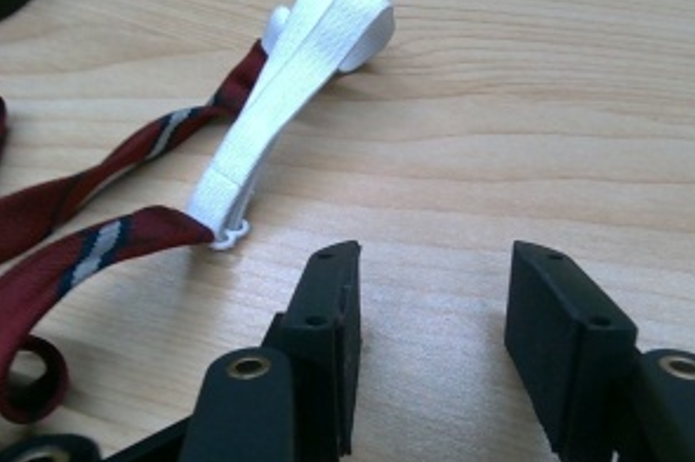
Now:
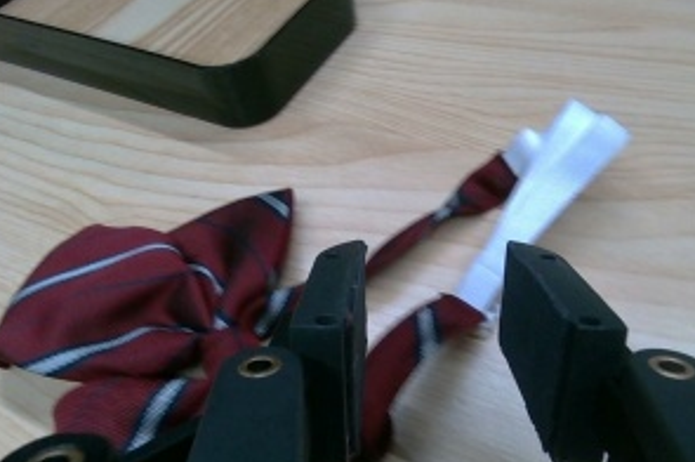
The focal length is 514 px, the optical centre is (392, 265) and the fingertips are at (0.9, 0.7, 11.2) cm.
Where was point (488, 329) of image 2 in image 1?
[233, 253]
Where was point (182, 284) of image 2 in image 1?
out of view
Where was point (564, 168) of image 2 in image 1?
[315, 47]
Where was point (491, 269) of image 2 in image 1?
[228, 178]
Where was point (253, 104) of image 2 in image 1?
out of view
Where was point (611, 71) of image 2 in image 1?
out of view
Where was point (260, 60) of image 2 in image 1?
out of view
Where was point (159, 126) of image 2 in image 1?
out of view
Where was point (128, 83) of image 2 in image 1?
out of view
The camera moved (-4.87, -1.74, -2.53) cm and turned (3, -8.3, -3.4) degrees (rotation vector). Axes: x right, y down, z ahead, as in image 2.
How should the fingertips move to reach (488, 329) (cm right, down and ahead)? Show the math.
In image 1: (233, 253)
Lens distortion: small
With the camera's turn undone = (233, 253) rotated by (-3, 8.3, 3.4) degrees = (312, 273)
Disparity in x = 312 - 488 = -176 px
Pixels from centre = 312 - 392 = -80 px
Depth = (focal length * move right - pixels from centre * move ahead) / disparity = (514 * (-4.87) - (-80) * (-2.53)) / (-176) = (-2503.18 - 202.4) / (-176) = -2705.58 / (-176) = 15.4 cm
Right of the camera = (x - centre x) * depth / focal length = (488 - 392) * 15.4 / 514 = 2.9 cm
Down from the camera = (y - centre y) * depth / focal length = (329 - 265) * 15.4 / 514 = 1.9 cm
From the fingertips = (right, down, depth) - fingertips = (2.9, 1.9, 15.4) - (0.9, 0.7, 11.2) = (2.0, 1.2, 4.2) cm
Between the fingers? no
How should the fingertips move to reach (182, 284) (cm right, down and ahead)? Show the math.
In image 1: out of view, so can't triangulate
Depth by eye: about 15.7 cm
Right of the camera = (x - centre x) * depth / focal length = (182 - 392) * 15.7 / 514 = -6.4 cm
Down from the camera = (y - centre y) * depth / focal length = (284 - 265) * 15.7 / 514 = 0.6 cm
From the fingertips = (right, down, depth) - fingertips = (-6.4, 0.6, 15.7) - (0.9, 0.7, 11.2) = (-7.3, -0.1, 4.5) cm
Between the fingers? no
